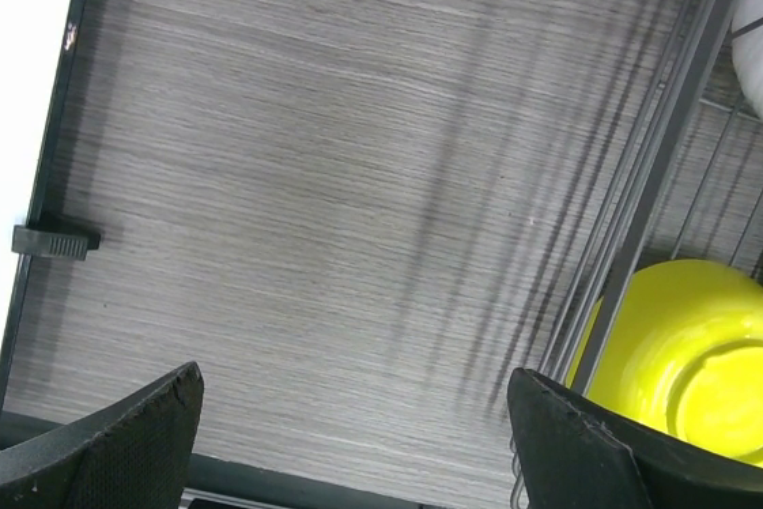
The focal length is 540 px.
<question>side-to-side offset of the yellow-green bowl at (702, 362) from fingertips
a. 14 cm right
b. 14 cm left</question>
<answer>a.</answer>
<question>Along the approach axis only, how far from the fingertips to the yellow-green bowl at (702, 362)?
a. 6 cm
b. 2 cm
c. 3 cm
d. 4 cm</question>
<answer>d.</answer>
